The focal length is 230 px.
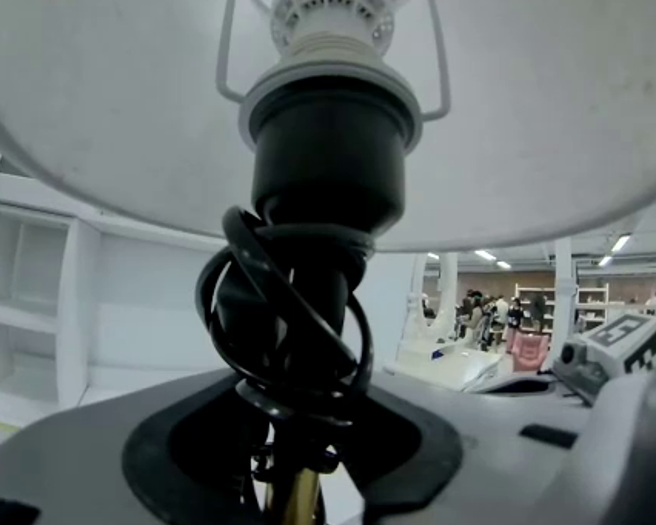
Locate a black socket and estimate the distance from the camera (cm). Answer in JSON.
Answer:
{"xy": [331, 151], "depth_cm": 7.6}

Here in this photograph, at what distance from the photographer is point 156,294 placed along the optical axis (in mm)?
616

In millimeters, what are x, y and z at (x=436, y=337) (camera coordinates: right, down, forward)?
(823, 564, 1684)

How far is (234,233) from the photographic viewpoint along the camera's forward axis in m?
0.075

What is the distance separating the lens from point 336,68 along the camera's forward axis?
0.074m

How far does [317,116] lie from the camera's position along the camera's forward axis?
7.7 centimetres

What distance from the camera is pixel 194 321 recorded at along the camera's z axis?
69.4 centimetres

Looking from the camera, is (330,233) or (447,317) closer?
(330,233)

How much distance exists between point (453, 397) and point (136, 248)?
81.5 centimetres

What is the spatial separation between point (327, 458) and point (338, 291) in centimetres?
7.2

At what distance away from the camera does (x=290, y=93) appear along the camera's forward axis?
78 mm

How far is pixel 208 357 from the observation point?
718 millimetres

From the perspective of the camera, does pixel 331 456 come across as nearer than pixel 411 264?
Yes

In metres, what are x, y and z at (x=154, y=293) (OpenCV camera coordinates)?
(-0.545, 0.105, 0.612)

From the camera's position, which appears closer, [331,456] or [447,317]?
[331,456]

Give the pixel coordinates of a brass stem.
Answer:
(291, 521)

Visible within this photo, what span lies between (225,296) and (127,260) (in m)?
0.746

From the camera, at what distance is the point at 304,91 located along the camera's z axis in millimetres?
78

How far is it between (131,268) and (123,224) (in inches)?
10.28
